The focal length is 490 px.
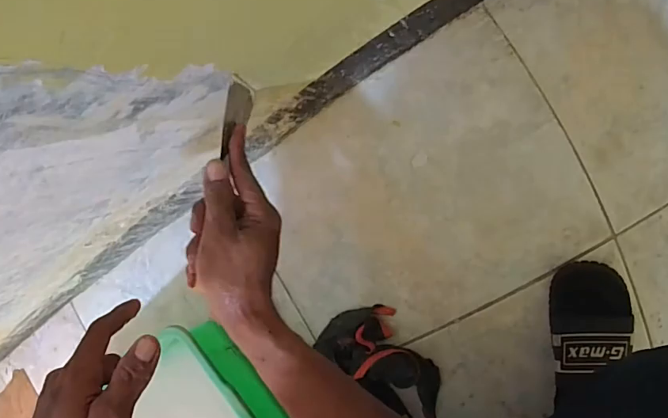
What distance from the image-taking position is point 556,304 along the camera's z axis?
49.7 cm

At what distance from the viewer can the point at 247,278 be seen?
341 millimetres

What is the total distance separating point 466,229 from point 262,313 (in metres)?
0.288

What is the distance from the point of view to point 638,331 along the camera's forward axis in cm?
46.5

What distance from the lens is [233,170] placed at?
14.38 inches

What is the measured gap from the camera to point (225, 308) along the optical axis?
0.342 metres

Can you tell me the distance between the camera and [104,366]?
0.881ft

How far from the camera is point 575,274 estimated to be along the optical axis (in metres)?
0.479

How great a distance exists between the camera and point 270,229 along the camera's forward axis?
1.181 feet

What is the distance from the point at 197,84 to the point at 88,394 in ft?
0.712

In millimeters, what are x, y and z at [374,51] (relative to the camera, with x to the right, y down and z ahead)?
(48, -164, 488)

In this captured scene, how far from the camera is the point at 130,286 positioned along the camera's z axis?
708 millimetres

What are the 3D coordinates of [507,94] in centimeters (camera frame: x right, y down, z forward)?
(19.6, -12.9, 50.7)

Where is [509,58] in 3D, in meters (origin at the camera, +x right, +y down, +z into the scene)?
(0.201, -0.168, 0.501)
